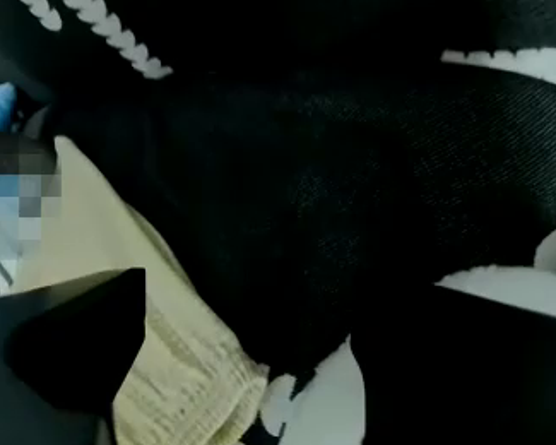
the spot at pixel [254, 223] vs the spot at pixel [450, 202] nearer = the spot at pixel [450, 202]
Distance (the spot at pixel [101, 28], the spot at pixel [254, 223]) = 21.6cm
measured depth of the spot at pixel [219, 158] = 21.8cm
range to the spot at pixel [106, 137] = 28.4cm
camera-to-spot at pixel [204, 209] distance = 21.9cm
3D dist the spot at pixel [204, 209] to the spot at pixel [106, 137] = 19.8cm
